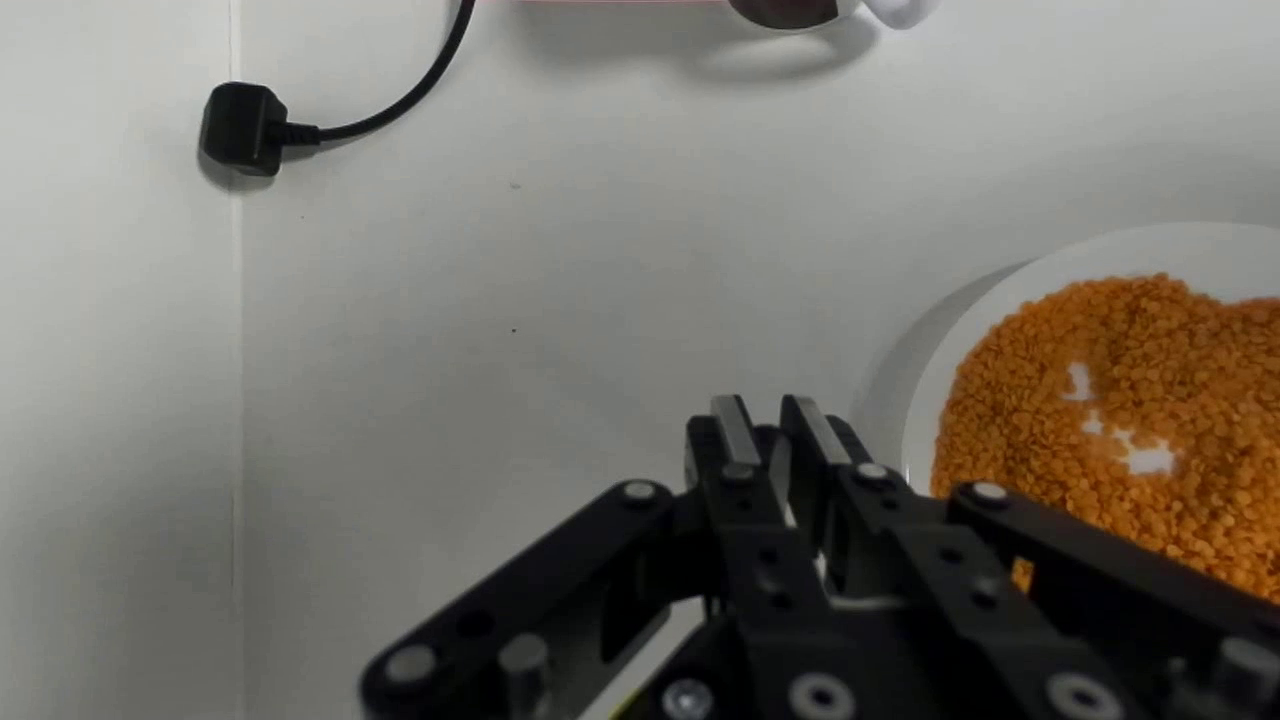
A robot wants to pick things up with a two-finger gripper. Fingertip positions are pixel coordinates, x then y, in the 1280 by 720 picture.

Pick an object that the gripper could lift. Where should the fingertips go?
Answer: [[270, 77], [299, 191]]

